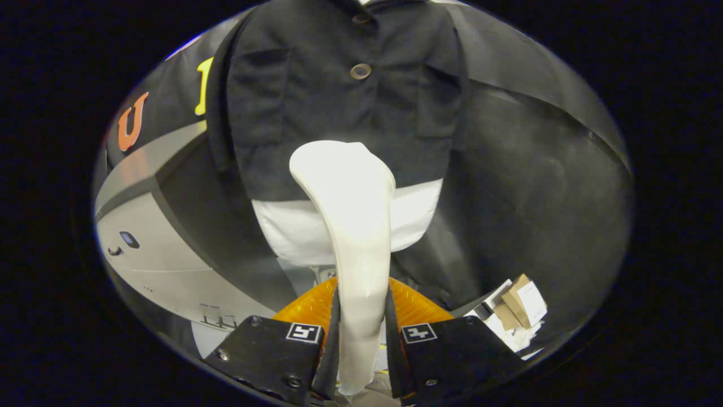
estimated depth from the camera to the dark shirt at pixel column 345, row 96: 18.6 cm
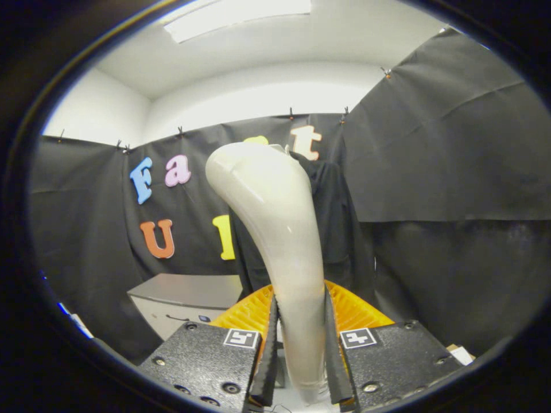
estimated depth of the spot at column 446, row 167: 28.5 cm
